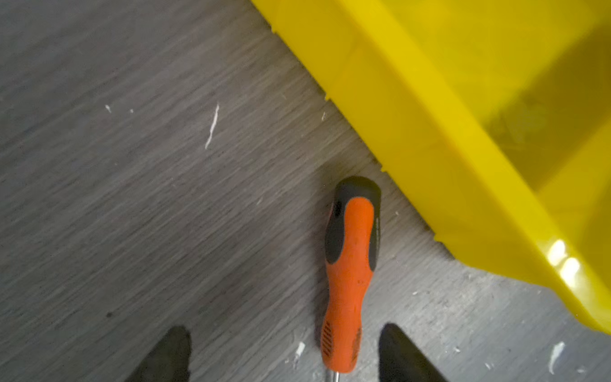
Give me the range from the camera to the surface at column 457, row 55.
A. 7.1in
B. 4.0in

A.

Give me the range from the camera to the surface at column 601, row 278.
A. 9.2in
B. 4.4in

B.

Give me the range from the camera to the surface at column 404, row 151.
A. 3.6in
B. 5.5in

B.

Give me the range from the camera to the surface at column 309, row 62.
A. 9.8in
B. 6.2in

B.

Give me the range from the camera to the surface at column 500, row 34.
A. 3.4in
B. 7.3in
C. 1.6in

B.

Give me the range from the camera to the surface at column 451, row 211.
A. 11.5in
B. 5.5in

B.

